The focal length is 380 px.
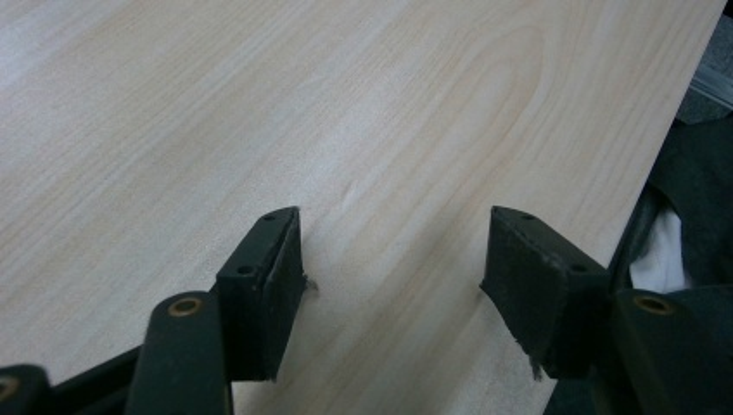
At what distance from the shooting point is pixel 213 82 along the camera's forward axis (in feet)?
0.427

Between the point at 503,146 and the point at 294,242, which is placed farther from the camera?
the point at 503,146

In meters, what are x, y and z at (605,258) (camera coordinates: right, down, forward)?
(0.077, 0.016, 0.120)

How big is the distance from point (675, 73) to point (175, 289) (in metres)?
0.202

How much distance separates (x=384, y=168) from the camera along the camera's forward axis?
12.4cm

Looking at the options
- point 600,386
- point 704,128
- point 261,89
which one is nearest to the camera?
point 600,386

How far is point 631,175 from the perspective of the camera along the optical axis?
0.436ft

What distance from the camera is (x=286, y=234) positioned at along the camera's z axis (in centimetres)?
8.3

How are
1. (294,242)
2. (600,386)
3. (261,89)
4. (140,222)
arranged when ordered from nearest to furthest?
(600,386) < (294,242) < (140,222) < (261,89)

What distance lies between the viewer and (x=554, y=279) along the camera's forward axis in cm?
6.9

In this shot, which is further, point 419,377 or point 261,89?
point 261,89

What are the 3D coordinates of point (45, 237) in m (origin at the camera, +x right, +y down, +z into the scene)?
(-0.092, 0.009, 0.107)

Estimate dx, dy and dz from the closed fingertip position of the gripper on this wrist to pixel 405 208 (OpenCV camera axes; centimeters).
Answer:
(0.3, -0.7, 0.7)

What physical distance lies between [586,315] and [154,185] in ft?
0.388

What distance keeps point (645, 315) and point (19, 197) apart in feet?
0.516

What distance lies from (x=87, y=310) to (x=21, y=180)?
0.047 m

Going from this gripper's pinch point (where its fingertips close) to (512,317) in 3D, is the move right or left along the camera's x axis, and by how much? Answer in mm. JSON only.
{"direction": "right", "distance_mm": 23}

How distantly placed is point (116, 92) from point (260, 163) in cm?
5.6

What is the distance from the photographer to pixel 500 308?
96 mm

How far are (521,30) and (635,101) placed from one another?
0.052 meters

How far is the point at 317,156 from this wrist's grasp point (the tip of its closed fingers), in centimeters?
3.7

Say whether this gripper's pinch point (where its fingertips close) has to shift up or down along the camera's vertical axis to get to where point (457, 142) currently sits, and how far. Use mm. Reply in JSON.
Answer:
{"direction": "up", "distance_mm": 30}

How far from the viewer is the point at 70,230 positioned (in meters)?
0.108

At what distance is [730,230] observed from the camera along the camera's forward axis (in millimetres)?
219

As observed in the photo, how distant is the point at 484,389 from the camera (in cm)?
10.3

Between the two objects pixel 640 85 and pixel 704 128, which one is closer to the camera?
pixel 640 85

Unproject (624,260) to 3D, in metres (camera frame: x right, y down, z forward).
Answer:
(0.155, 0.031, 0.223)
